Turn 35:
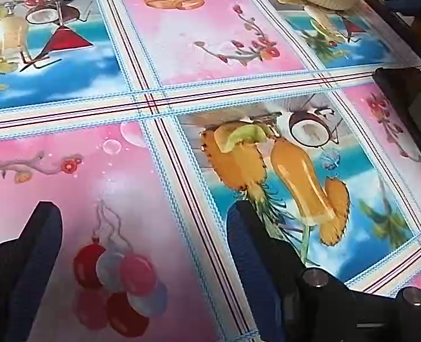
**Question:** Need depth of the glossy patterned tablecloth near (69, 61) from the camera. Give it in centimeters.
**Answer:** 21

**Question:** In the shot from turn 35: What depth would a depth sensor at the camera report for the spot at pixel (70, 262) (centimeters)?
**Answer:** 15

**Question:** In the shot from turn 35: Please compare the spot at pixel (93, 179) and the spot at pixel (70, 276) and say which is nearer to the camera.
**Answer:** spot at pixel (70, 276)

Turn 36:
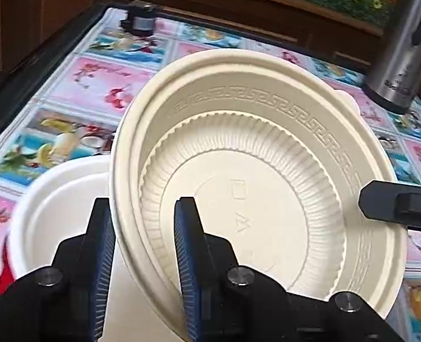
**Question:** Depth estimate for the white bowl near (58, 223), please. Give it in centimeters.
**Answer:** 19

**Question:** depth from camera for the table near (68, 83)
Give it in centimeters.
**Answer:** 45

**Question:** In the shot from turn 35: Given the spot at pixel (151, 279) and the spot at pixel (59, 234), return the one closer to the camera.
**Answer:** spot at pixel (59, 234)

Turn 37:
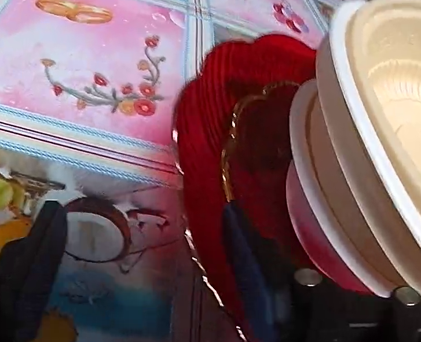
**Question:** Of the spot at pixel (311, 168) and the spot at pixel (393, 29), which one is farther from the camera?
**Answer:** spot at pixel (393, 29)

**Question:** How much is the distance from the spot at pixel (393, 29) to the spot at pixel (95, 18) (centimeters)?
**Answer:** 18

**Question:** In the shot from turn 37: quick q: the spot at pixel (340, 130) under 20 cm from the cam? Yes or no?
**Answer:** Yes

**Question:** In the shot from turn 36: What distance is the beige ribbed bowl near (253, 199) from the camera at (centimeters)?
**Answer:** 18

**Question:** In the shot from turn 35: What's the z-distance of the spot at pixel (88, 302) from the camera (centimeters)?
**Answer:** 14

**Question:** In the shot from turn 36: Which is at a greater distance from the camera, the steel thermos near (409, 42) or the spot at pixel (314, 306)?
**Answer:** steel thermos near (409, 42)

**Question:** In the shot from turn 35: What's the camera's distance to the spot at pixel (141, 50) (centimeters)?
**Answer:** 23

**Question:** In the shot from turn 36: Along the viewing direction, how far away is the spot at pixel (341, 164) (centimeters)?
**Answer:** 19

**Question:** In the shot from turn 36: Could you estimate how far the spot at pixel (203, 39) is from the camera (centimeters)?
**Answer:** 68

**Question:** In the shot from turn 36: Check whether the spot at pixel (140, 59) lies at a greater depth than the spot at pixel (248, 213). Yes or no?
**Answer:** Yes

